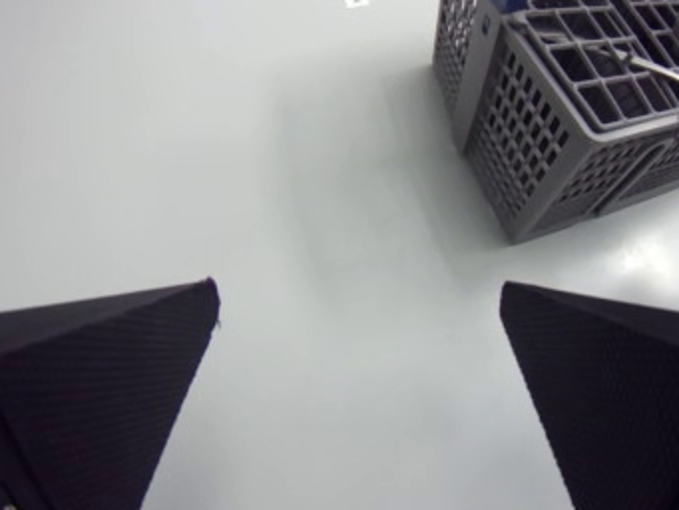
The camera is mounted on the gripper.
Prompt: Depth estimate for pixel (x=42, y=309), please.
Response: 6.7 cm

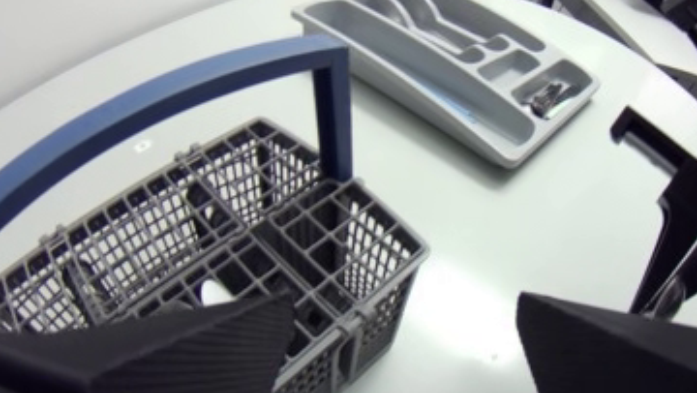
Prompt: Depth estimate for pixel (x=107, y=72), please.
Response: 53.6 cm

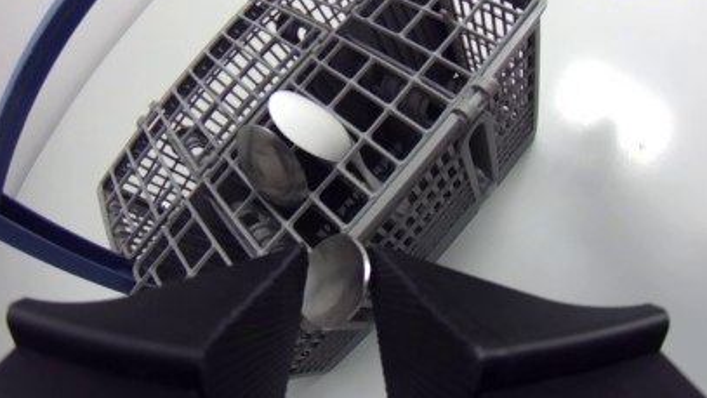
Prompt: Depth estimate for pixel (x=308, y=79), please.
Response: 15.9 cm

